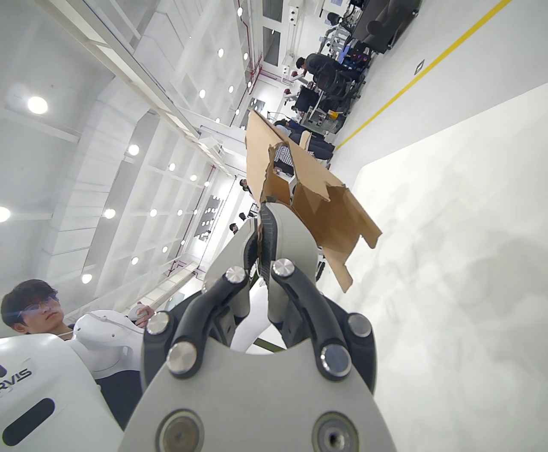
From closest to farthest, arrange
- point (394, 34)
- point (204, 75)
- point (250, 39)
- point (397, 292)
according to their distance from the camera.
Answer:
point (397, 292), point (394, 34), point (204, 75), point (250, 39)

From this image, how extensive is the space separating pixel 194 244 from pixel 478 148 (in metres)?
6.744

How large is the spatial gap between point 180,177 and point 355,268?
5970mm

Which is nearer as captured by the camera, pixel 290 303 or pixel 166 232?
pixel 290 303

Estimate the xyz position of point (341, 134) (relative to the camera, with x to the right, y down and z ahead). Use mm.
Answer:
(1484, -1647, 3936)

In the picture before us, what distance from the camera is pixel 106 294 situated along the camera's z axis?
14.453 feet

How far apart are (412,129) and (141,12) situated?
3835 mm

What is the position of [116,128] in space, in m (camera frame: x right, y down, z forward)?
(-2.486, -1.517, 3.348)

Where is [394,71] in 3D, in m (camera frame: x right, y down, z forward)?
(1.696, -1.946, 2.533)

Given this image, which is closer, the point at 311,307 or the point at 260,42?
the point at 311,307

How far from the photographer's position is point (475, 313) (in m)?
0.207

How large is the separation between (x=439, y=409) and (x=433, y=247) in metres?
0.204

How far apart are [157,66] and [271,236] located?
4.551 m

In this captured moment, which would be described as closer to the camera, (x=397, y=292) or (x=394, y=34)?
(x=397, y=292)

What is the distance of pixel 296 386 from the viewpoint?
0.052 metres

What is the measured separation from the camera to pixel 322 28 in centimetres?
493.5

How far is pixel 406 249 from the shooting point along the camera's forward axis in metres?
0.353

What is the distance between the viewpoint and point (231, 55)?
5.221 metres

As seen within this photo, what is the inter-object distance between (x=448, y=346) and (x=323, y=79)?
457.6cm

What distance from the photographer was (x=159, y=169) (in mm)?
4861

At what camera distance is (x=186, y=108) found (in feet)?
15.788

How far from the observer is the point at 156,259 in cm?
588.7

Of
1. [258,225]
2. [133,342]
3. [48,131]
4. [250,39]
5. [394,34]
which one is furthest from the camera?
[250,39]
